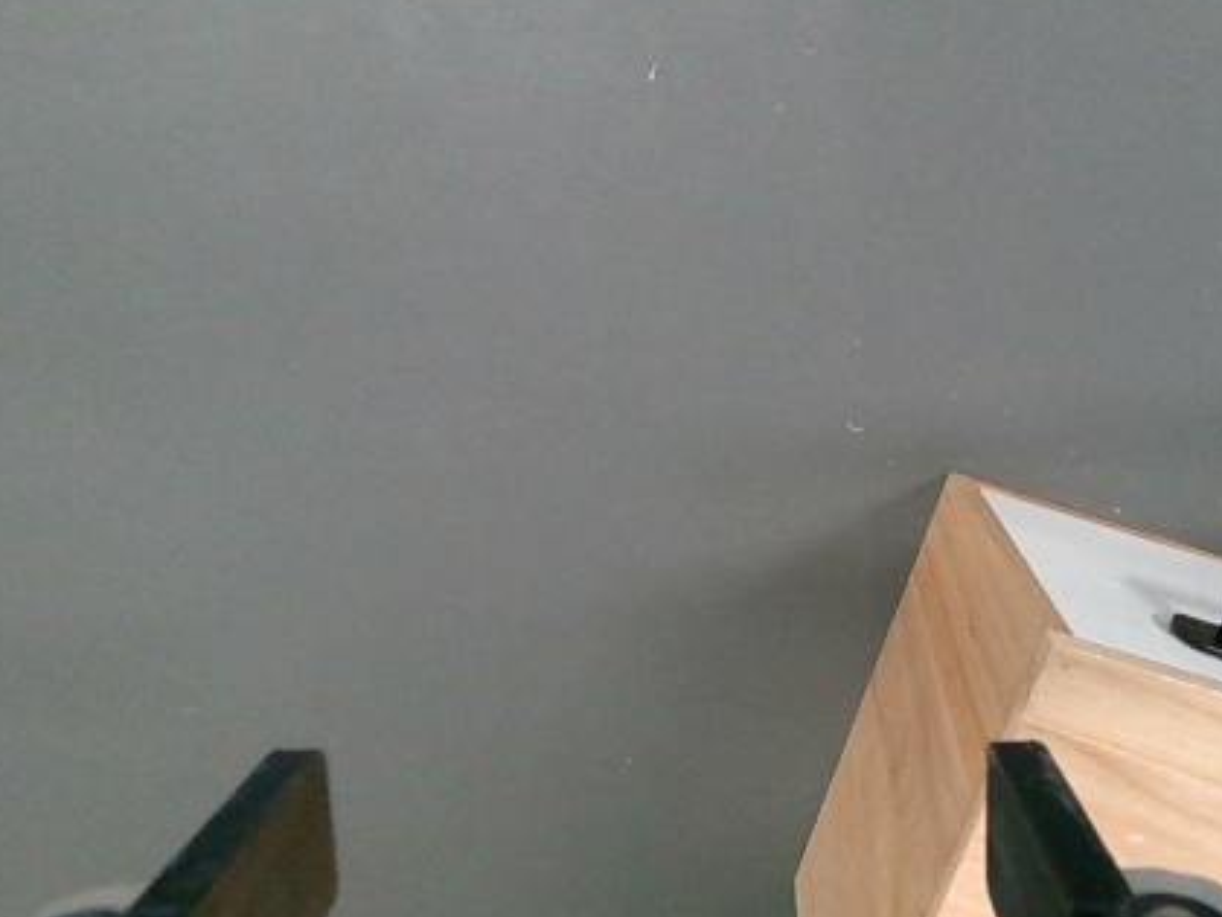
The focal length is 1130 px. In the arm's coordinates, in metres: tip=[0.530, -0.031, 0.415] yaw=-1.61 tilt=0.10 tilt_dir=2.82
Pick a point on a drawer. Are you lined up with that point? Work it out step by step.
Drawer: at (1133, 572)
Where the gripper would land: (736, 364)
Offset right in the picture ~ 0.182 m
Offset up in the picture ~ -0.085 m
Picture right, in the arm's axes = (cos(yaw), sin(yaw)) = (cos(-1.61), sin(-1.61)) = (-0.039, -0.999)
Picture up, in the arm's axes = (-sin(yaw), cos(yaw)) = (0.999, -0.039)
Move = offset right * picture right + offset up * picture up = 0.182 * (-0.039, -0.999) + (-0.085) * (0.999, -0.039) = (-0.092, -0.179) m
Goal = tip + move = (0.530, -0.031) + (-0.092, -0.179) = (0.438, -0.210) m
Distance to move = sqrt((-0.092)**2 + (-0.179)**2) = 0.201 m
Lined up (within 0.02 m)? 0.201 >= 0.02, so no
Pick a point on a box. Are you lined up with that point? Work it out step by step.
Box: at (915, 851)
Where the gripper would land: (736, 364)
Offset right in the picture ~ 0.074 m
Offset up in the picture ~ -0.176 m
Picture right, in the arm's axes = (cos(yaw), sin(yaw)) = (cos(-1.61), sin(-1.61)) = (-0.039, -0.999)
Picture up, in the arm's axes = (-sin(yaw), cos(yaw)) = (0.999, -0.039)
Move = offset right * picture right + offset up * picture up = 0.074 * (-0.039, -0.999) + (-0.176) * (0.999, -0.039) = (-0.179, -0.067) m
Goal = tip + move = (0.530, -0.031) + (-0.179, -0.067) = (0.351, -0.098) m
Distance to move = sqrt((-0.179)**2 + (-0.067)**2) = 0.191 m
Lined up (within 0.02 m)? 0.191 >= 0.02, so no
